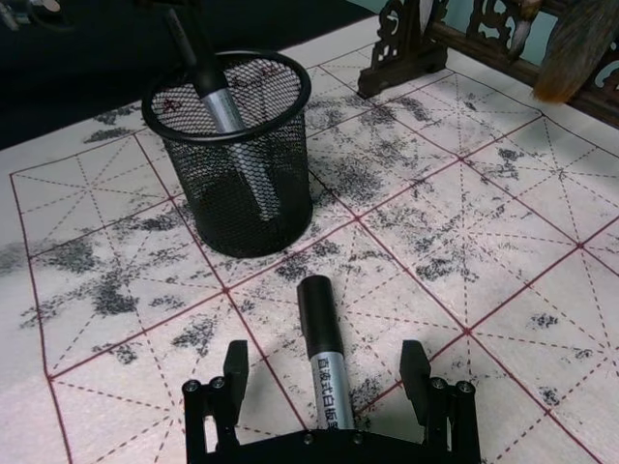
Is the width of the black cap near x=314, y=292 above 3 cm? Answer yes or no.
no

